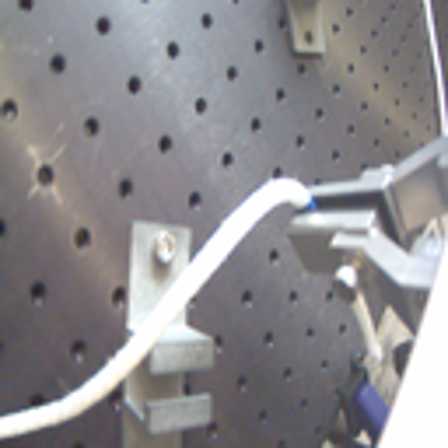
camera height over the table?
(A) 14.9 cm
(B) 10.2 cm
A
